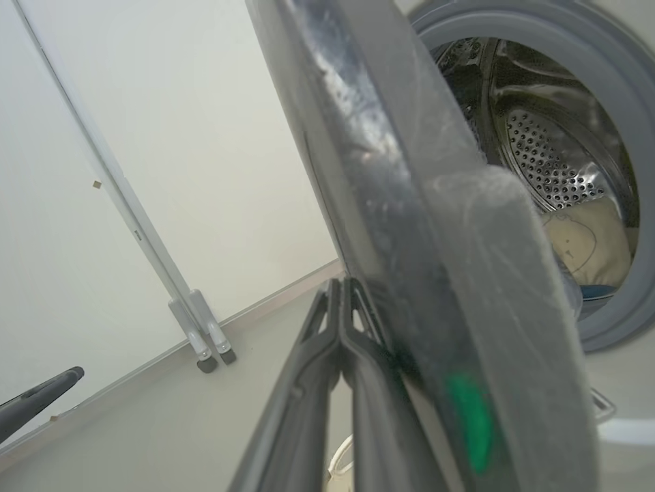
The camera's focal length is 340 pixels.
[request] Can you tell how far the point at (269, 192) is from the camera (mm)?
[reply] It's roughly 1307 millimeters from the lens.
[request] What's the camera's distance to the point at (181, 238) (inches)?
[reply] Somewhere near 45.7 inches.
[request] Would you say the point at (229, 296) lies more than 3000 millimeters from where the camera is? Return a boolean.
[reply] false
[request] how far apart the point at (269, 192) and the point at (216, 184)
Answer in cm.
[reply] ~20.2 centimeters
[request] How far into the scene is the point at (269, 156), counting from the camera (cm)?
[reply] I'd say 127.2 centimeters.
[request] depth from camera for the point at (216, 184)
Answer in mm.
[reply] 1183 millimeters or so.
